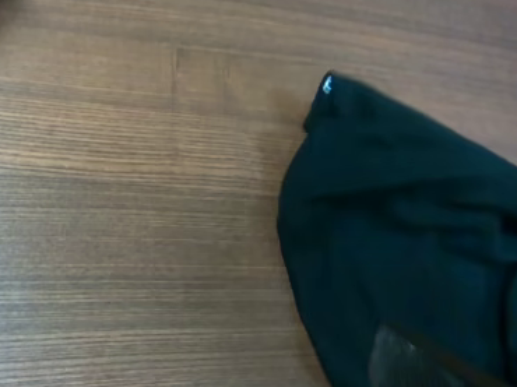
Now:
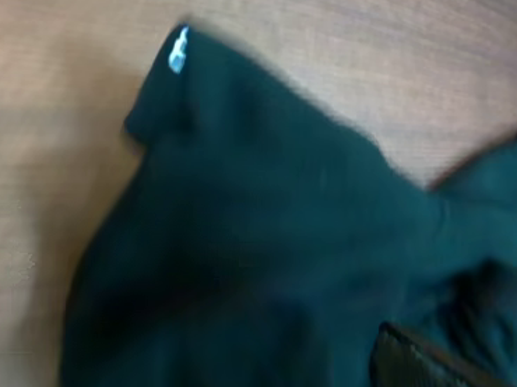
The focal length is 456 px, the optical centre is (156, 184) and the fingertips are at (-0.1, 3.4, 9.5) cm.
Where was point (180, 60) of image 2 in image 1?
[329, 89]
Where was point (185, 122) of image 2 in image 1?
[333, 114]
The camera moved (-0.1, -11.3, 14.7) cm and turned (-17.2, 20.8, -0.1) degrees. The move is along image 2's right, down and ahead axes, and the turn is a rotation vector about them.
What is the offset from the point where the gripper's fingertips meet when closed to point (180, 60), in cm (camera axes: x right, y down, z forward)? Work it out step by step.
Match in image 1: (329, 89)
Lens distortion: small
With the camera's turn undone = (329, 89) rotated by (17.2, -20.8, 0.1) degrees = (164, -57)
Shift in y = -57 - 60 = -117 px
Pixels from centre = -57 - 184 = -241 px
Depth = (focal length * move down - pixels from centre * move ahead) / shift = (456 * (-11.3) - (-241) * 14.7) / (-117) = (-5152.8 - (-3542.7)) / (-117) = -1610.1 / (-117) = 13.8 cm
Right of the camera = (x - centre x) * depth / focal length = (180 - 156) * 13.8 / 456 = 0.7 cm
Down from the camera = (y - centre y) * depth / focal length = (60 - 184) * 13.8 / 456 = -3.8 cm
Offset = (right, down, depth) - fingertips = (0.7, -3.8, 13.8) - (-0.1, 3.4, 9.5) = (0.8, -7.2, 4.3) cm
Is that point where the fingertips would close? no
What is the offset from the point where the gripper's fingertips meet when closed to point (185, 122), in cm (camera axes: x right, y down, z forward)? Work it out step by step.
Match in image 1: (333, 114)
Lens distortion: small
With the camera's turn undone = (333, 114) rotated by (17.2, -20.8, 0.1) degrees = (166, -28)
Shift in y = -28 - 122 = -150 px
Pixels from centre = -28 - 184 = -212 px
Depth = (focal length * move down - pixels from centre * move ahead) / shift = (456 * (-11.3) - (-212) * 14.7) / (-150) = (-5152.8 - (-3116.4)) / (-150) = -2036.4 / (-150) = 13.6 cm
Right of the camera = (x - centre x) * depth / focal length = (185 - 156) * 13.6 / 456 = 0.9 cm
Down from the camera = (y - centre y) * depth / focal length = (122 - 184) * 13.6 / 456 = -1.8 cm
Offset = (right, down, depth) - fingertips = (0.9, -1.8, 13.6) - (-0.1, 3.4, 9.5) = (1.0, -5.2, 4.1) cm
Is that point where the fingertips would close? no
